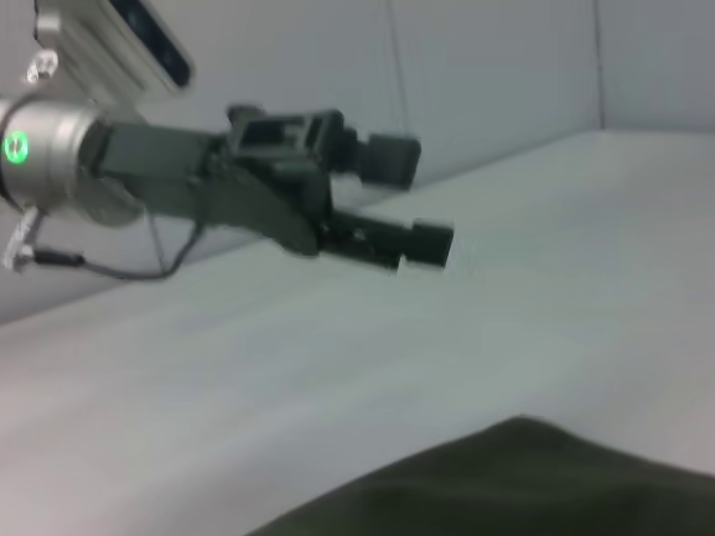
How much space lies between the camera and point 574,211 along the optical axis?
847 mm

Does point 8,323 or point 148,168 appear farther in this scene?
point 8,323

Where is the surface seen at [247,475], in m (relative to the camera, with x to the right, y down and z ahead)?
(-0.066, 0.125, 0.456)

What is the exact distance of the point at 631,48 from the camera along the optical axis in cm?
111.9

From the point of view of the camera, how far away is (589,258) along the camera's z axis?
0.699 m

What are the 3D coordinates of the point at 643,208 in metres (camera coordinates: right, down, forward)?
(0.309, -0.064, 0.810)

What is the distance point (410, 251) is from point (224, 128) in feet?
1.909

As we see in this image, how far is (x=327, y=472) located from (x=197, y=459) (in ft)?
0.305

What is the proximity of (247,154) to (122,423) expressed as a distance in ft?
0.969

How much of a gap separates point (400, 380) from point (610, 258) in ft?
0.888

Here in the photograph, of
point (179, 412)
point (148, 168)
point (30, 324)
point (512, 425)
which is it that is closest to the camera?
point (148, 168)

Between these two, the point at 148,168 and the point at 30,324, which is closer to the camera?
the point at 148,168

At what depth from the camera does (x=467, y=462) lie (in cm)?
42.6

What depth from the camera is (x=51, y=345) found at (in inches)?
28.58

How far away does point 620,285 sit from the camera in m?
0.626

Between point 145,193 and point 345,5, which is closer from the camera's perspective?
point 145,193

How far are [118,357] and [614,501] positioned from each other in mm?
452

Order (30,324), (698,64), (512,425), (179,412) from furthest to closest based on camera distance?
(698,64)
(30,324)
(179,412)
(512,425)

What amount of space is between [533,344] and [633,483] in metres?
0.175

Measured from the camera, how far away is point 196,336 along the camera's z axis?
0.684m

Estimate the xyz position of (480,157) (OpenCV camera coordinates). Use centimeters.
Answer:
(18.3, -16.5, 111.6)

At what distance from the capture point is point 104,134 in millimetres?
368

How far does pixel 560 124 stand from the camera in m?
1.183
